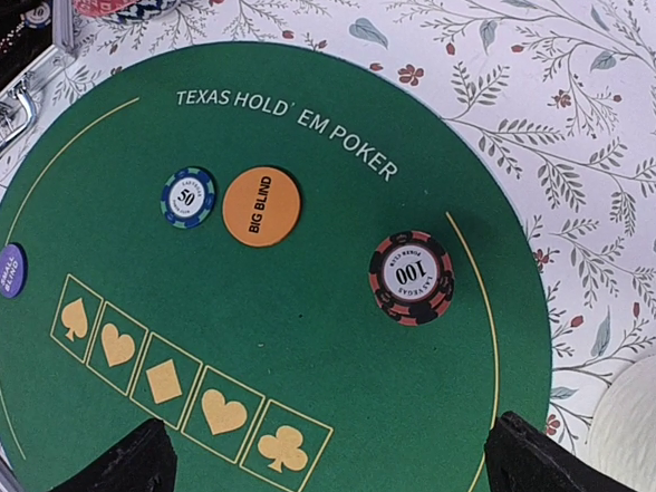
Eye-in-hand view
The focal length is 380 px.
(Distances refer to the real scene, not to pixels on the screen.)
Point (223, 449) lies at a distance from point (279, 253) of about 0.133 m.
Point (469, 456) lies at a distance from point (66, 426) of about 0.301 m.
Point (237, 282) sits 0.226 m from the camera.
